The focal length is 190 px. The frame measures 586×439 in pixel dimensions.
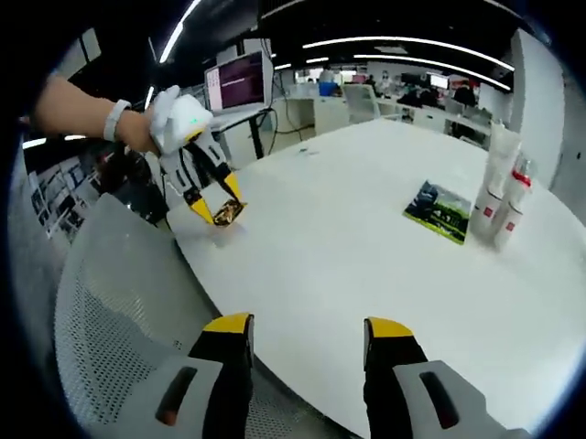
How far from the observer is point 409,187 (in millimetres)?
353

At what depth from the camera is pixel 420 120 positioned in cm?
169.4

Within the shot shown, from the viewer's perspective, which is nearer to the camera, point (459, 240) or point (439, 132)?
point (459, 240)

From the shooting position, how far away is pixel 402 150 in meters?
0.519

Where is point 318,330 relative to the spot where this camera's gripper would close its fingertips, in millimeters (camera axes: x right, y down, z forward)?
(1, 45, 47)

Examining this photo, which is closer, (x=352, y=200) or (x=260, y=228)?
(x=260, y=228)

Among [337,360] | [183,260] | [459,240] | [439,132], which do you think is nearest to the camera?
[337,360]

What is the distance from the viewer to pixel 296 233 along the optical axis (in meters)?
0.281

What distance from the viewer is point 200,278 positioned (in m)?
0.232

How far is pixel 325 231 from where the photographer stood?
27.9 centimetres

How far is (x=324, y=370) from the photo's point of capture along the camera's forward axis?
0.142 m

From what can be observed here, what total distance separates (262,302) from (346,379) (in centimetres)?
12.2

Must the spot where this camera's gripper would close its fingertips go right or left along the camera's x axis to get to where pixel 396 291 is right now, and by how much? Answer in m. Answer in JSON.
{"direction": "right", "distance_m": 0.091}

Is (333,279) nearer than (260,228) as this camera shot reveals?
Yes

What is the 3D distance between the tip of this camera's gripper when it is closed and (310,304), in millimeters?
74

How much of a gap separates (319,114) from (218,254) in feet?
9.723

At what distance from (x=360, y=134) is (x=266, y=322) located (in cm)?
70.4

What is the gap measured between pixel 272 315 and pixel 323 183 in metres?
0.279

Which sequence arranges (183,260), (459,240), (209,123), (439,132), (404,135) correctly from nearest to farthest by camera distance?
(209,123)
(459,240)
(183,260)
(404,135)
(439,132)

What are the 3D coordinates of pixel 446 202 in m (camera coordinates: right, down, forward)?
(0.267, -0.051, 0.296)

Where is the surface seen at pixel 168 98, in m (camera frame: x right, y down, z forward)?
(-0.147, -0.141, 0.131)

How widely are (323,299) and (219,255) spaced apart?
16.2 cm

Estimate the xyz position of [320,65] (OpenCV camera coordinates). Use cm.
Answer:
(38.9, -460.2, 396.7)

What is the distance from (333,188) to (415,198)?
0.158 meters

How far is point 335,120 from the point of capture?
2466 mm

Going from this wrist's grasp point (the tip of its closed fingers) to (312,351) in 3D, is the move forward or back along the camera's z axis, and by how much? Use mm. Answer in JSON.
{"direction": "forward", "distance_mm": 31}

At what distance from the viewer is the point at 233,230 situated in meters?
0.300
